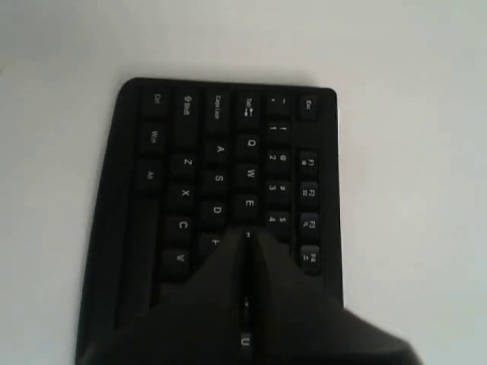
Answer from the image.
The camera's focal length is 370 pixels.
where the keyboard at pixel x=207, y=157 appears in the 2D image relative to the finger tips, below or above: above
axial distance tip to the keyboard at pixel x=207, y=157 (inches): 4
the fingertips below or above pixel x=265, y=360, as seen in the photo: above
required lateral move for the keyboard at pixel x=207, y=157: left
